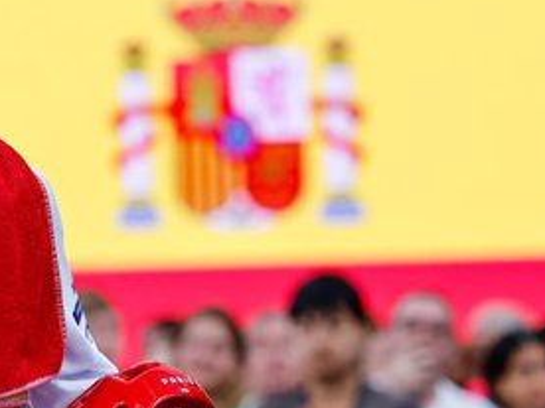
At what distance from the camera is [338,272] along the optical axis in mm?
15421

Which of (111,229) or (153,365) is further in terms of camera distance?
(111,229)

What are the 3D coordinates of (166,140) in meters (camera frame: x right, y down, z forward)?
(-0.35, -0.21, 15.68)

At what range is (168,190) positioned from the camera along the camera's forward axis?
1571 centimetres

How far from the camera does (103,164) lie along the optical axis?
615 inches

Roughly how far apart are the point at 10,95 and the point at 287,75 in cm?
95

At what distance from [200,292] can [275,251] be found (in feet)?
0.92

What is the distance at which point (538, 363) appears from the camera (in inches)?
517

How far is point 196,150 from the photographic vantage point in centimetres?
1574

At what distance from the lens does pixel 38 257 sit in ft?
22.4

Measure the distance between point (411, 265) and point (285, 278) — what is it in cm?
43

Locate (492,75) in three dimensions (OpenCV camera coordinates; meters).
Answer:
(0.72, -0.42, 15.60)

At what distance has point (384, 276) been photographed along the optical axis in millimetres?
15506

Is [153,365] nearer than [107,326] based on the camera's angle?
Yes

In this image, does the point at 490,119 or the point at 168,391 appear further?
the point at 490,119

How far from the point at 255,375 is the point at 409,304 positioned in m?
0.63

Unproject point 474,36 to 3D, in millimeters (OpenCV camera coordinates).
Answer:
(663, -550, 15582)

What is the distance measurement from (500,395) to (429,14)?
269 cm

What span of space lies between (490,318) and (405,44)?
1012mm

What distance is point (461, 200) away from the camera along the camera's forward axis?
1562cm

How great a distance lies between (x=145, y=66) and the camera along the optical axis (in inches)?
622
